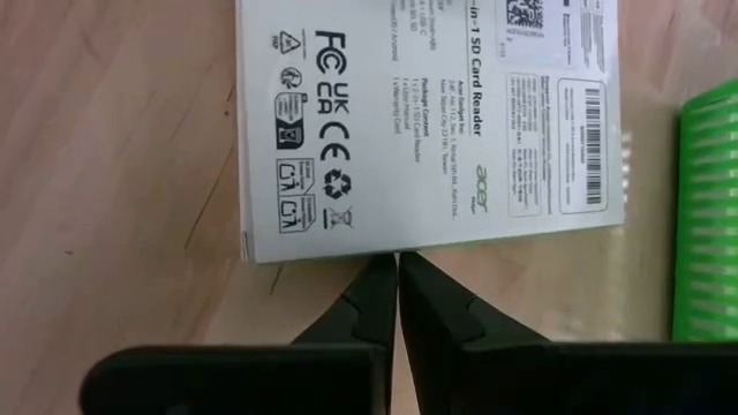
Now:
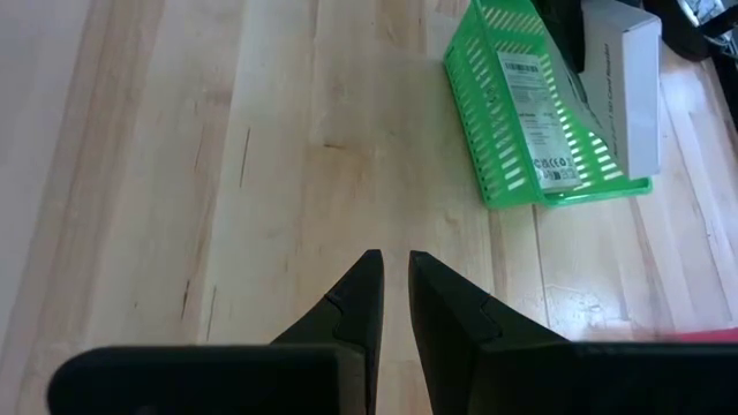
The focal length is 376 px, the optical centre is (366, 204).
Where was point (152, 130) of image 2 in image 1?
[109, 119]
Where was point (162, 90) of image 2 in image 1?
[159, 23]
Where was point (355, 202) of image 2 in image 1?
hidden
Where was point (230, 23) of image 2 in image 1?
out of view
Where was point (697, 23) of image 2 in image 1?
out of view
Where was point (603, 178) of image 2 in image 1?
out of view
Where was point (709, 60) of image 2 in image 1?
out of view
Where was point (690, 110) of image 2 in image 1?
out of view
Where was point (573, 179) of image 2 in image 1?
out of view
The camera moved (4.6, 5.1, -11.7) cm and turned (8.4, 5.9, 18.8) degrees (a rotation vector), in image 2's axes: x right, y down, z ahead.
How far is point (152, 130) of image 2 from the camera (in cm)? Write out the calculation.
In image 1: (109, 119)
Lens distortion: small
Without the rotation = (109, 119) rotated by (-8.4, -5.9, -18.8) degrees = (44, 270)
Disparity in y = 270 - 130 = 140 px
Pixels from centre = 270 - 204 = 66 px
Depth = (focal length * move down - pixels from centre * move ahead) / disparity = (376 * 5.1 - 66 * (-11.7)) / 140 = (1917.6 - (-772.2)) / 140 = 2689.8 / 140 = 19.2 cm
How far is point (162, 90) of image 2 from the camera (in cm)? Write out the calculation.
In image 1: (159, 23)
Lens distortion: small
Without the rotation = (159, 23) rotated by (-8.4, -5.9, -18.8) degrees = (76, 158)
Disparity in x = 76 - 162 = -86 px
Pixels from centre = 76 - 366 = -290 px
Depth = (focal length * move right - pixels from centre * move ahead) / disparity = (376 * 4.6 - (-290) * (-11.7)) / (-86) = (1729.6 - 3393) / (-86) = -1663.4 / (-86) = 19.3 cm
